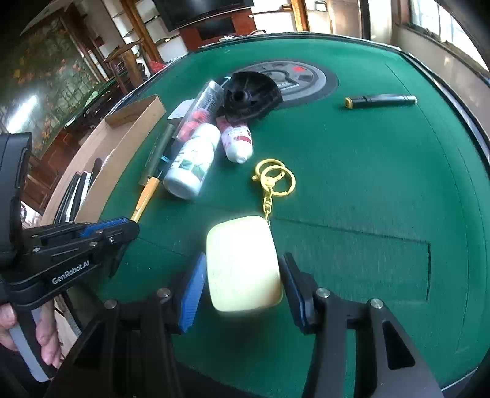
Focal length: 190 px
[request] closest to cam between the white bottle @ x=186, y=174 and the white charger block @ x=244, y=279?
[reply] white charger block
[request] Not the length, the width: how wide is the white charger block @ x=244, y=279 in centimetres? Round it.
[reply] 4
